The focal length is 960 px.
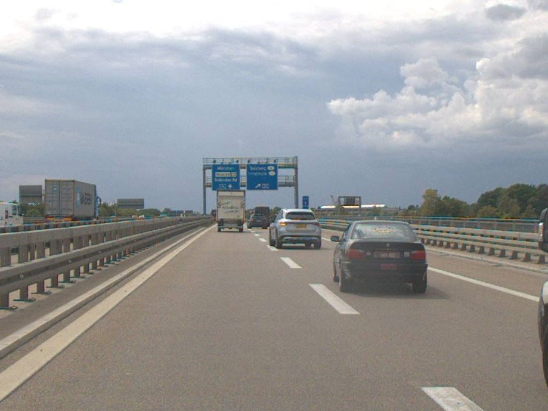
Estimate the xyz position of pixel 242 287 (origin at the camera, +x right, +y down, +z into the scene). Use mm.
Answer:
(-621, 1566, 19317)

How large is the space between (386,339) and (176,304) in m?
5.03

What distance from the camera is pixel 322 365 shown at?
951cm

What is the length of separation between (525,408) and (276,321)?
6.06m

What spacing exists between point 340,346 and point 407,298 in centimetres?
637

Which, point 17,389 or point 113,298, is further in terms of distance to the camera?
point 113,298

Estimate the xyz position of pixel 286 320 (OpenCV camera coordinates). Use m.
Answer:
(0.17, 1.54, 13.63)

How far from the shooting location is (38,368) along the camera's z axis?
9.23 meters

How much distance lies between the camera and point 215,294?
17493 millimetres

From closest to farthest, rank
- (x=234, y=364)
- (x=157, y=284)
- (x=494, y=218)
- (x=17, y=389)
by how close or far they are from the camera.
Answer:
1. (x=17, y=389)
2. (x=234, y=364)
3. (x=157, y=284)
4. (x=494, y=218)

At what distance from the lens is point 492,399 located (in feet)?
25.9

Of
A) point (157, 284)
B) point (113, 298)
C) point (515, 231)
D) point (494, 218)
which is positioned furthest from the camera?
point (494, 218)

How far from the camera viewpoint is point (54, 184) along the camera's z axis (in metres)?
77.4

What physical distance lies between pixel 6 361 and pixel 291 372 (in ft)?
9.57

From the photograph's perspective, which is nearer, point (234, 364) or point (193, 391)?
point (193, 391)

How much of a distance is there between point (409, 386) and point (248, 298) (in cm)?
841

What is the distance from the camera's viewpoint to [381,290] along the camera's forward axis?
61.0 feet

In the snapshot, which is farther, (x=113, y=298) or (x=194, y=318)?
(x=113, y=298)

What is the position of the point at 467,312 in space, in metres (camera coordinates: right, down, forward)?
(2.94, 1.55, 14.77)

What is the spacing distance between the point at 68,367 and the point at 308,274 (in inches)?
563

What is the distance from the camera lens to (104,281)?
19.4 meters

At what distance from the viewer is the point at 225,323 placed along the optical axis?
1317cm

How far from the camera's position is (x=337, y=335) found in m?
12.0
